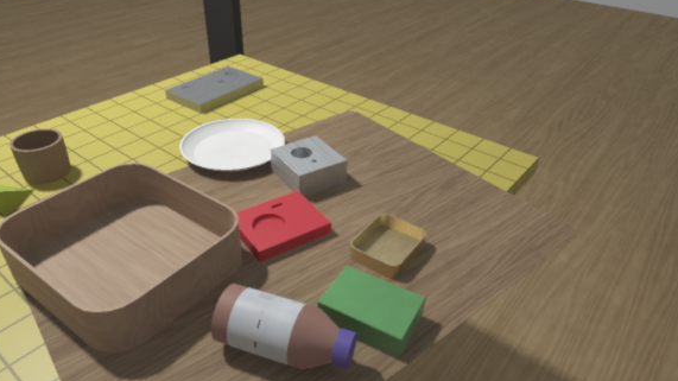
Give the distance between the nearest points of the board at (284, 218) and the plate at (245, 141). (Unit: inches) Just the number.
3.1

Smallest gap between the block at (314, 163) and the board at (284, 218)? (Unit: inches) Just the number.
0.2

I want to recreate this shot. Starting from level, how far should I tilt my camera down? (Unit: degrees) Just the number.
35

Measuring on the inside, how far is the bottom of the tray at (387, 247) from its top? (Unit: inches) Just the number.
0.6

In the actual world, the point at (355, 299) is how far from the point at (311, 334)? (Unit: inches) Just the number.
2.9

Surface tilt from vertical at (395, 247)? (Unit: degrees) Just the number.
90

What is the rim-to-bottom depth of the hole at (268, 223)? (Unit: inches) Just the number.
0.2

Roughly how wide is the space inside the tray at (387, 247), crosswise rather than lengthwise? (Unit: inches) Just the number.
2.3

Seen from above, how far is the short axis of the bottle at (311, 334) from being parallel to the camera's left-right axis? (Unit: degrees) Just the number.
73

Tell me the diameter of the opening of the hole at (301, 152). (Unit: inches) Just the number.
1.1

